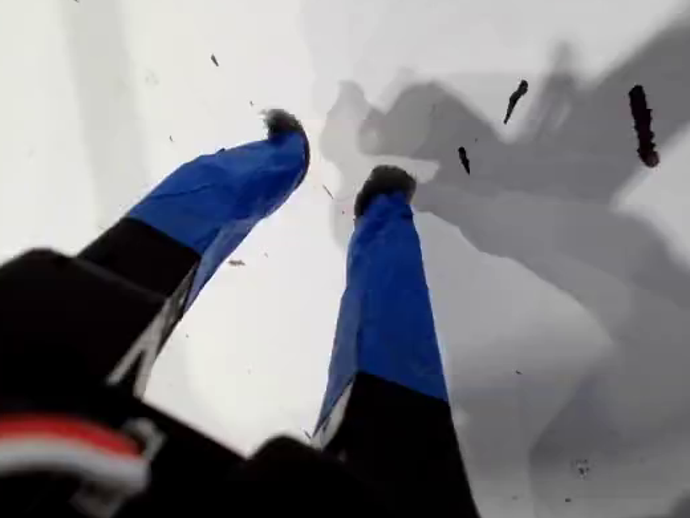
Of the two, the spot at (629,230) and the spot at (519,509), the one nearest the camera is the spot at (629,230).
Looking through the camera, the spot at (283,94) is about 172 mm away.
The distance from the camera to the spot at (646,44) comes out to 121 mm.
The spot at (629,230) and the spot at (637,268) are 9 mm apart.
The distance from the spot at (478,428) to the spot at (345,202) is 72 mm.
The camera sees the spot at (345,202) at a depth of 174 mm.
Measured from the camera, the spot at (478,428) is 180 mm away.
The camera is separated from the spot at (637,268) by 139 mm.
